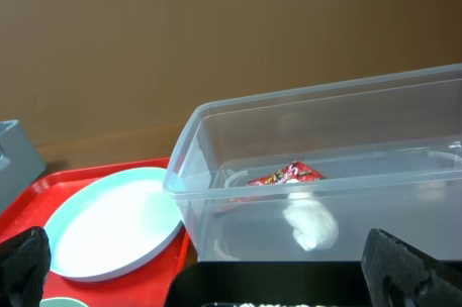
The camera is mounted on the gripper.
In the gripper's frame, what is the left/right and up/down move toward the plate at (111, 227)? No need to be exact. left by 12 centimetres, then down by 21 centimetres
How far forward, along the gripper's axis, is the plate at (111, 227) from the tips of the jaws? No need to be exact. 24 centimetres
